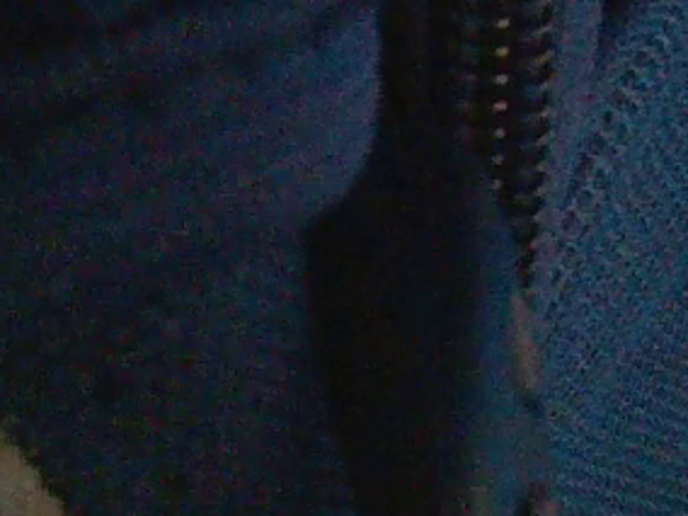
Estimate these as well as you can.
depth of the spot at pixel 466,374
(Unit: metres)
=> Close to 0.054 m.
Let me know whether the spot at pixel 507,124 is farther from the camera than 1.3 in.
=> Yep
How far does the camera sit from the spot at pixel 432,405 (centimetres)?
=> Estimated at 5.4 cm.
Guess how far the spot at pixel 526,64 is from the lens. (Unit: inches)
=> Roughly 2.5 in.
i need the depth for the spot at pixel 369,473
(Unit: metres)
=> Roughly 0.056 m.
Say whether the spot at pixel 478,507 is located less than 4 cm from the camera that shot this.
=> Nope
